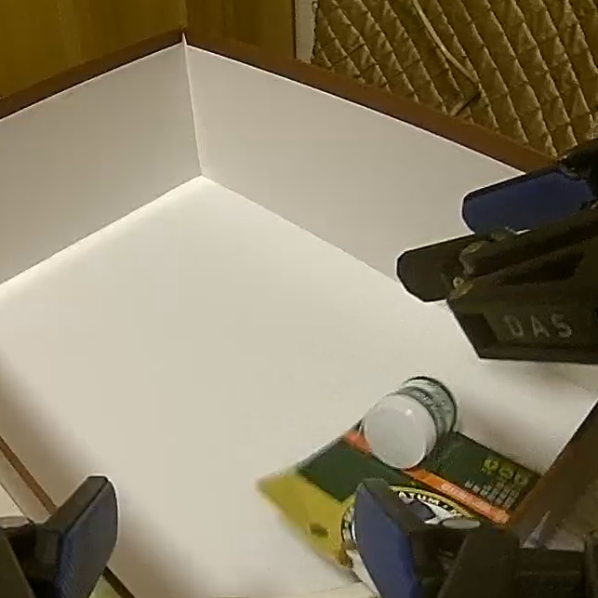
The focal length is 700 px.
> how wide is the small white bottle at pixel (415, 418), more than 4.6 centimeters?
No
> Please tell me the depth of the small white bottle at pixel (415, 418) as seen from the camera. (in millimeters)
~286 millimeters
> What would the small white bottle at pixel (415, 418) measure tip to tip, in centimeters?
~4.4 centimeters
